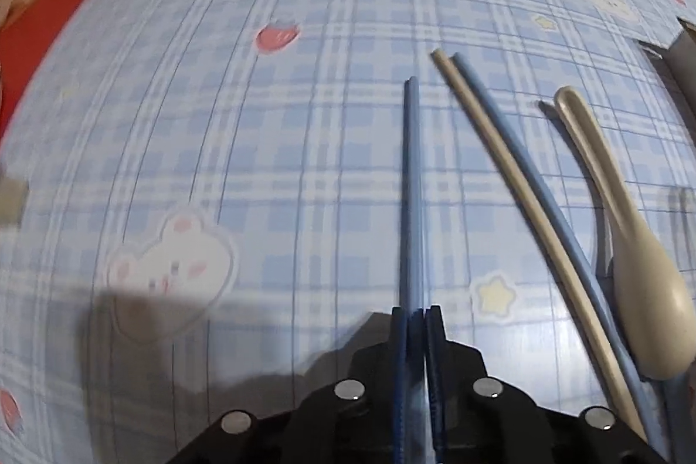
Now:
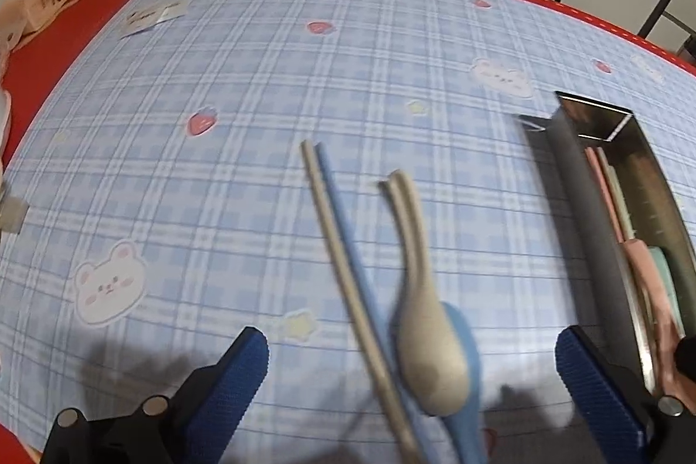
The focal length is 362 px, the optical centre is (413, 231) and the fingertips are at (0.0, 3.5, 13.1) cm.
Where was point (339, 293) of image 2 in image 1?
[535, 245]
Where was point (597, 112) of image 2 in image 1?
out of view
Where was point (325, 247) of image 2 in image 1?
[504, 184]
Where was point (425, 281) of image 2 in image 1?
[636, 219]
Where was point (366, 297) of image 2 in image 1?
[570, 245]
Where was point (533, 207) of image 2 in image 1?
[681, 137]
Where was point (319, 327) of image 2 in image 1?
[520, 293]
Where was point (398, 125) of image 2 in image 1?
[535, 40]
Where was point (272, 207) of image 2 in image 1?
[417, 134]
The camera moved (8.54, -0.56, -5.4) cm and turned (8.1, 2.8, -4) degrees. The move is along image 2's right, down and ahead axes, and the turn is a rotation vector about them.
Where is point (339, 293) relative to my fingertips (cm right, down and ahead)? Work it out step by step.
In image 1: (535, 245)
Lens distortion: small
Corrected for the turn = (535, 245) rotated by (-8.1, -2.8, 4) degrees = (514, 304)
Disparity in x = 514 - 339 = 175 px
Pixels from centre = 514 - 413 = 101 px
Depth = (focal length * move right - pixels from centre * move ahead) / disparity = (362 * 8.54 - 101 * (-5.4)) / 175 = (3091.48 - (-545.4)) / 175 = 3636.88 / 175 = 20.8 cm
Right of the camera = (x - centre x) * depth / focal length = (339 - 413) * 20.8 / 362 = -4.3 cm
Down from the camera = (y - centre y) * depth / focal length = (293 - 231) * 20.8 / 362 = 3.6 cm
Offset = (right, down, depth) - fingertips = (-4.3, 3.6, 20.8) - (0.0, 3.5, 13.1) = (-4.3, 0.1, 7.7) cm
Would closing now pinch that exact spot? no
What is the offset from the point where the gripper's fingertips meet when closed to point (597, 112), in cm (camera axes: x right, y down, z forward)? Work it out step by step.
In image 1: out of view, so can't triangulate
Depth ~ 28.2 cm
Right of the camera ~ 16.5 cm
Down from the camera ~ -10.7 cm
Offset = (right, down, depth) - fingertips = (16.5, -10.7, 28.2) - (0.0, 3.5, 13.1) = (16.5, -14.2, 15.1) cm
Would closing now pinch that exact spot? no
